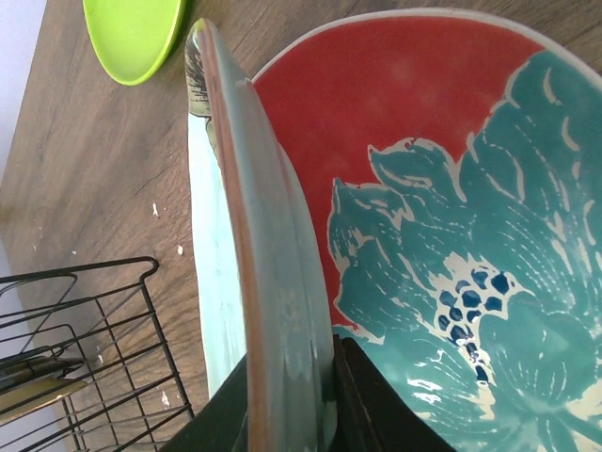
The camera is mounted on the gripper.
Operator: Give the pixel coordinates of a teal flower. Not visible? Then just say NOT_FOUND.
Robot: (x=451, y=188)
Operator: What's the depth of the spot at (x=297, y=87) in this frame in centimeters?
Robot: 16.9 cm
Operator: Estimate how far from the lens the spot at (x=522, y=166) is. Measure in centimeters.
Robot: 12.2 cm
